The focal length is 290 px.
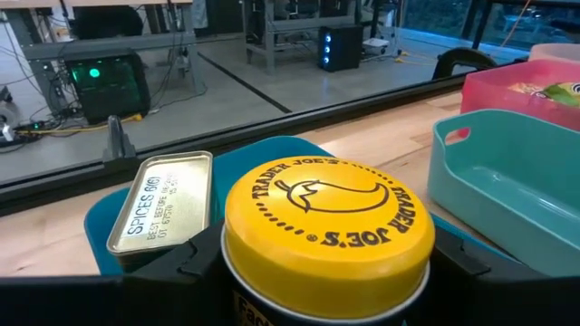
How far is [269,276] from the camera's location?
2.31 inches

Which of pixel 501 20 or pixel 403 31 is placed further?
pixel 403 31

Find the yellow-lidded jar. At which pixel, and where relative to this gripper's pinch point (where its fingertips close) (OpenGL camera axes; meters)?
[328, 227], offset (-0.002, 0.006, 0.048)

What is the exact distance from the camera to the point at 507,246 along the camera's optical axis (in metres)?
0.186

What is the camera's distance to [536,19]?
3.675m

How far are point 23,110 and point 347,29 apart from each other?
3.262 meters

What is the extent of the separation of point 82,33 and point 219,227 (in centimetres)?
305.5

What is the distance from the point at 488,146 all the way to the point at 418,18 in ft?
19.144

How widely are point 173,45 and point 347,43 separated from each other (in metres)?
1.953

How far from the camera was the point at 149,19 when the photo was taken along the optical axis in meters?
2.647

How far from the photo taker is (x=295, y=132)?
13.37 inches

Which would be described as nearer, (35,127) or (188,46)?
(35,127)

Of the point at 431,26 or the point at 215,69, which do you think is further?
the point at 431,26

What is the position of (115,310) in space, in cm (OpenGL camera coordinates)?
(-2.2, -1.8, -3.6)

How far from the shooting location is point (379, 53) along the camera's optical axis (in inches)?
163.67

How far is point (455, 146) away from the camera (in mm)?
256

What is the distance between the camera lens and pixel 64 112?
7.863 feet

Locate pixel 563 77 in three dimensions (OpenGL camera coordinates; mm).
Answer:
(345, 113, -370)
